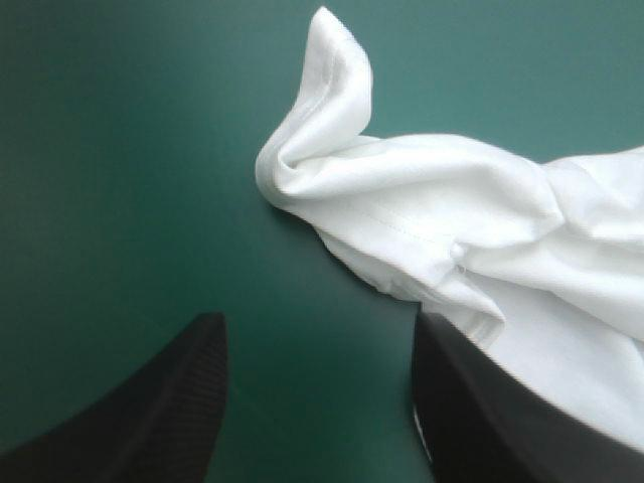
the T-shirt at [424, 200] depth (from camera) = 21.0cm
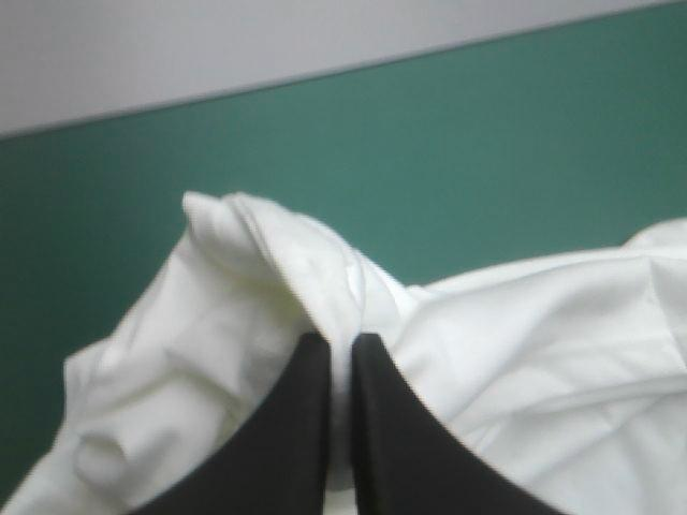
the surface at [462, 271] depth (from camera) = 27.5cm
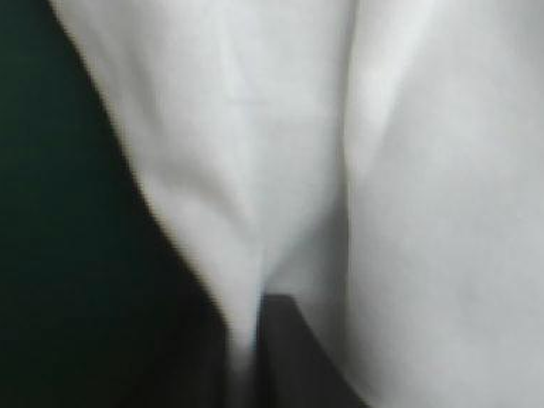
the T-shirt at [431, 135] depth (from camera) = 11.1cm
